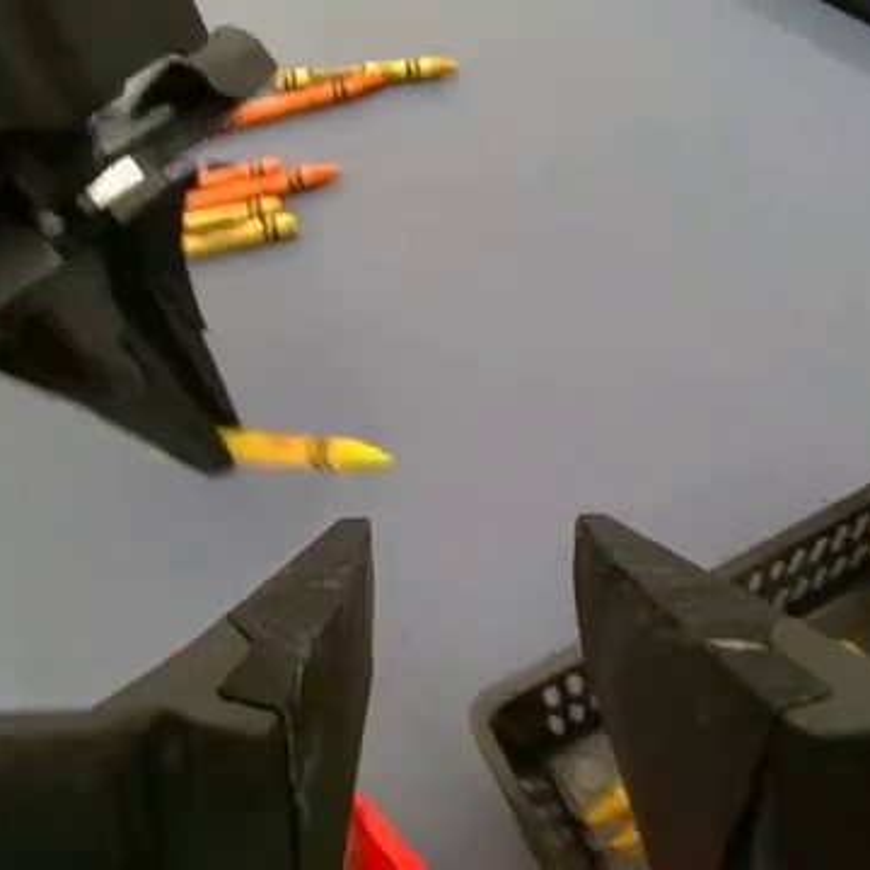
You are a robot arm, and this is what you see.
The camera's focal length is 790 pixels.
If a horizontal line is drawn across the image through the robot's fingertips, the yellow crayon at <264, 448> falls above it.
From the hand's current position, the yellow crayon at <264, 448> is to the left.
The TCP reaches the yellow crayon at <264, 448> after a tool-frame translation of 2.0 inches left, 1.3 inches down and 4.9 inches forward.
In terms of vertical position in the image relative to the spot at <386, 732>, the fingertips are further up.
